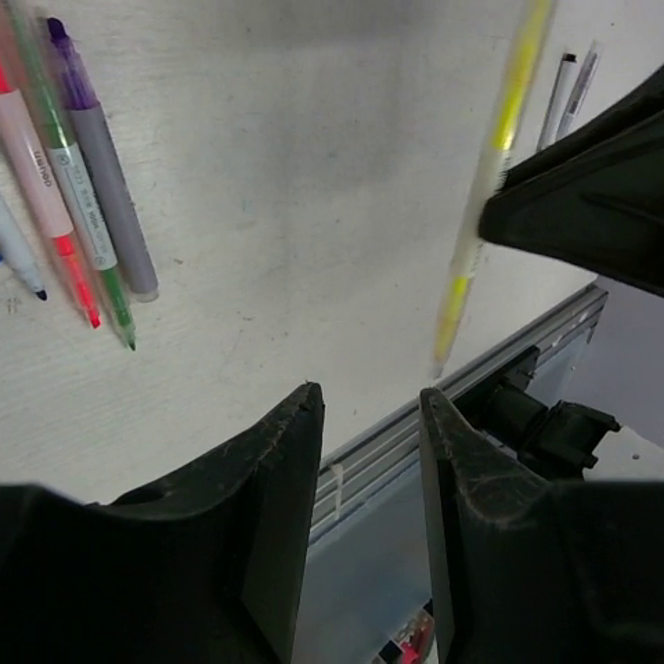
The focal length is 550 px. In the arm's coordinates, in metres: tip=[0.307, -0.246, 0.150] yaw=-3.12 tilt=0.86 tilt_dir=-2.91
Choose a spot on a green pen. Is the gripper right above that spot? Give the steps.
Green pen: pixel (57, 134)
Spot straight below the gripper: (138, 240)
Offset right in the picture ≈ -0.013 m
Offset up in the picture ≈ 0.045 m
Picture right, in the arm's axes = (cos(yaw), sin(yaw)) = (cos(-3.12), sin(-3.12)) = (-1.000, -0.022)
Picture up, in the arm's axes = (-sin(yaw), cos(yaw)) = (0.022, -1.000)
Move = offset right × picture right + offset up × picture up = -0.013 × (-1.000, -0.022) + 0.045 × (0.022, -1.000) = (0.014, -0.045) m
New position = tip + move = (0.307, -0.246) + (0.014, -0.045) = (0.321, -0.291) m
Length of the move = √(0.014² + (-0.045)²) = 0.047 m
Lined up (within 0.02 m)? 0.047 ≥ 0.02, so no
